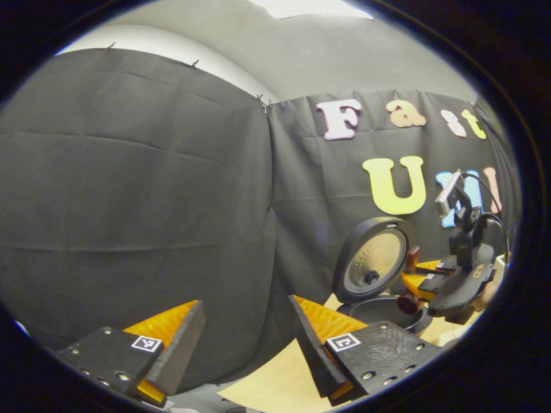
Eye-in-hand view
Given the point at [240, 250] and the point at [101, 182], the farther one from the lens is the point at [240, 250].
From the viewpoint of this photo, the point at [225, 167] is 0.817 m away.
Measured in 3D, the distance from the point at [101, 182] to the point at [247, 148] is 0.760 m.
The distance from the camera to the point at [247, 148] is 0.963 m.
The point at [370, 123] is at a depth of 0.885 m.
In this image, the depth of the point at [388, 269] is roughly 0.422 m.
